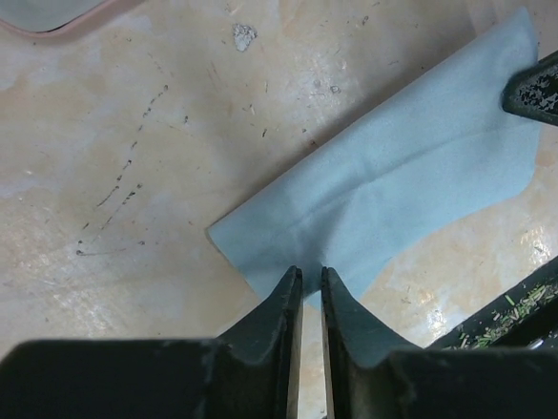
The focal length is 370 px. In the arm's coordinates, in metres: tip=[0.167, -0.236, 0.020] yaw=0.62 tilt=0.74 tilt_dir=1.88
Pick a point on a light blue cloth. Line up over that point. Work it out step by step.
Light blue cloth: at (437, 155)
Going straight down, the gripper lands at: (307, 272)
Error right in the image ≈ 0.053 m
Error up in the image ≈ 0.049 m
Image right, in the arm's axes = (cos(yaw), sin(yaw)) = (cos(0.62), sin(0.62)) = (0.814, 0.581)
Image up, in the arm's axes = (-sin(yaw), cos(yaw)) = (-0.581, 0.814)
Move = error right * image right + error up * image up = 0.053 * (0.814, 0.581) + 0.049 * (-0.581, 0.814) = (0.015, 0.071) m
Goal = tip + move = (0.167, -0.236) + (0.015, 0.071) = (0.182, -0.165) m
Length of the move = sqrt(0.015^2 + 0.071^2) = 0.073 m
Lined up before the move (within 0.02 m)? 0.073 >= 0.02, so no
